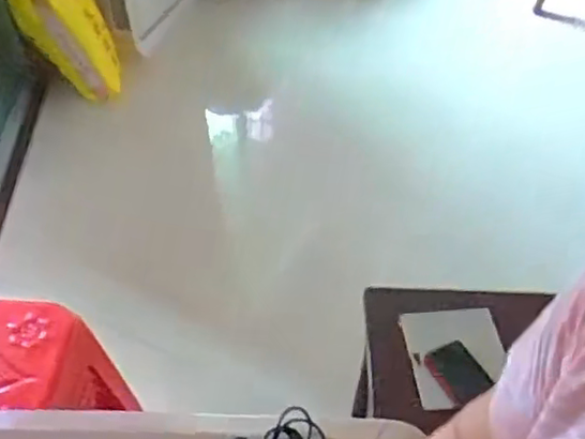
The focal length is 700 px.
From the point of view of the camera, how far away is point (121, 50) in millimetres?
2497

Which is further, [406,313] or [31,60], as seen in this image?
[31,60]

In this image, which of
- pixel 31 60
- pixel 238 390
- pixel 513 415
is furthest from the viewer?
pixel 31 60

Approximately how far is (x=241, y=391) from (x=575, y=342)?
160.4 cm

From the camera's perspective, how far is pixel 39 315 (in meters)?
1.05

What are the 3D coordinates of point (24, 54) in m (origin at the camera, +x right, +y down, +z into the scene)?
(-0.830, -0.510, 2.187)

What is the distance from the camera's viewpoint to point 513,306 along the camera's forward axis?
1318 mm

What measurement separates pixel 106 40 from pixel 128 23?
16.1cm

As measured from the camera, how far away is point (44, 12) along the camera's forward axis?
2.20m

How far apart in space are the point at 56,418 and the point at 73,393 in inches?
10.85

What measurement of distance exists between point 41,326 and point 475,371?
0.71m

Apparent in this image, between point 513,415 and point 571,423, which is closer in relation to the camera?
point 571,423

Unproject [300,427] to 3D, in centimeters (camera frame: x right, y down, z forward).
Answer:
(0.9, 22.6, 74.9)

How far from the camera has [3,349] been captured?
3.339 ft

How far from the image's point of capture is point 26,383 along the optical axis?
39.39 inches

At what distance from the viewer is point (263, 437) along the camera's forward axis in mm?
734

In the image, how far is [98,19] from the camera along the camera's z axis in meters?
2.27

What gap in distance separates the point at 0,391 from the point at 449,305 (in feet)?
2.58

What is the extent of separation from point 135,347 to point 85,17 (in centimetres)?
106.9

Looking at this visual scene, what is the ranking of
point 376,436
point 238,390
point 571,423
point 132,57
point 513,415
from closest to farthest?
point 571,423, point 513,415, point 376,436, point 238,390, point 132,57

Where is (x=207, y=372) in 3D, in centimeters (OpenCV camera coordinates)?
(-23.1, 41.4, 187.8)

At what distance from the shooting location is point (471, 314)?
1.26m

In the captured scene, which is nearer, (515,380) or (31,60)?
(515,380)
